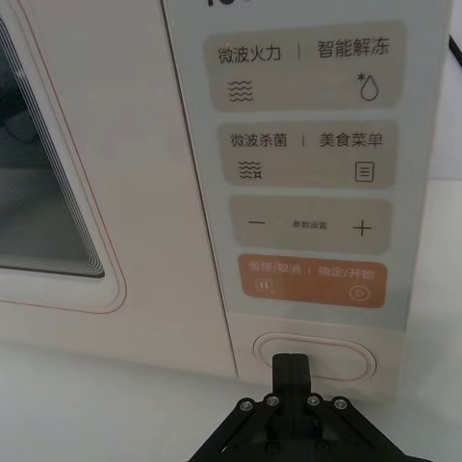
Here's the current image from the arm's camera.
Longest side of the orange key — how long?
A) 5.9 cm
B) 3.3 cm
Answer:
A
